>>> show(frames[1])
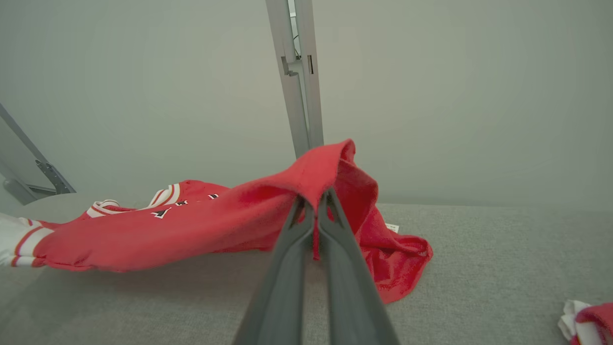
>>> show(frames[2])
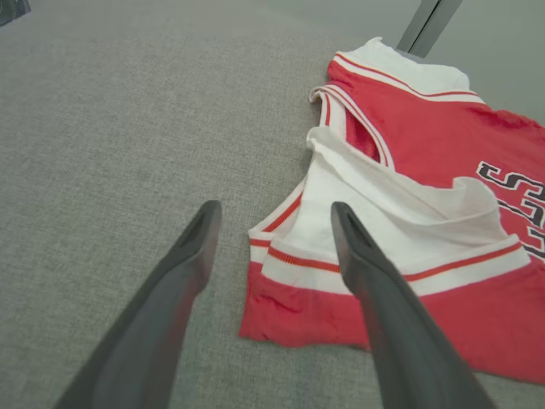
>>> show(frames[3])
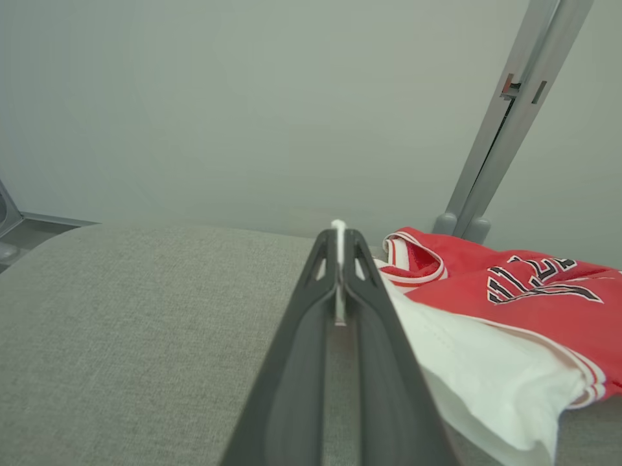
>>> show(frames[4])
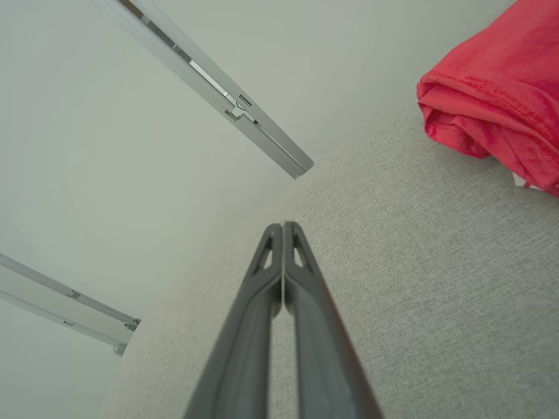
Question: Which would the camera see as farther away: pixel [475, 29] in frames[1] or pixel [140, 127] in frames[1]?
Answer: pixel [140, 127] in frames[1]

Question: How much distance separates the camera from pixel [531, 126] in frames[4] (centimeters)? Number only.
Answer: 17.1

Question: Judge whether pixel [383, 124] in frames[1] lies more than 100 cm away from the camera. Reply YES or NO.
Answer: NO

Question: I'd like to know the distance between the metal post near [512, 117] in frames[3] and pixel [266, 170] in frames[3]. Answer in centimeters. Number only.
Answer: 42.6

